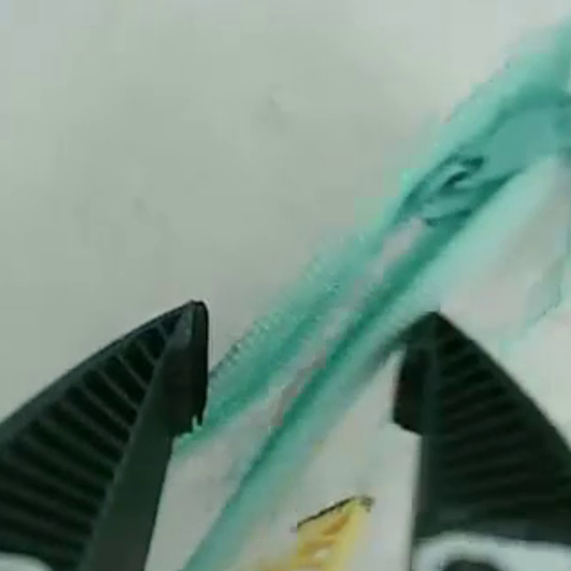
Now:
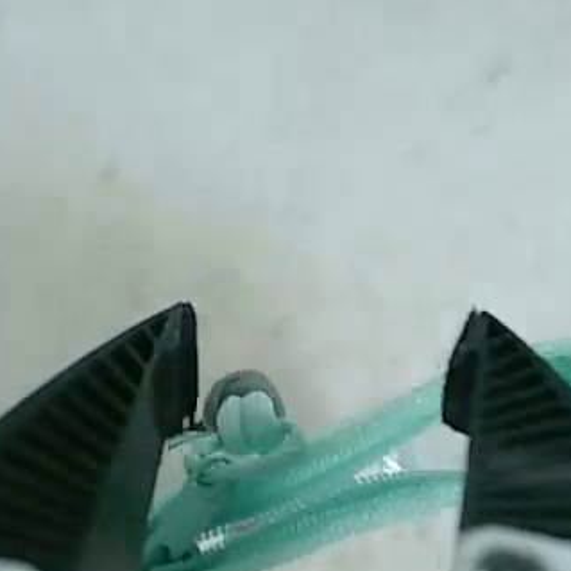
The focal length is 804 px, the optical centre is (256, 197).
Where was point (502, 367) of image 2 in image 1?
on the gripper
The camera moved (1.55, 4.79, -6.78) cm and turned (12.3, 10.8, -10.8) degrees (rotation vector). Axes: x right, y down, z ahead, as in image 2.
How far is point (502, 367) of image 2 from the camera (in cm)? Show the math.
In image 1: it moves with the camera, so can't triangulate
Estimated depth ≈ 11.5 cm
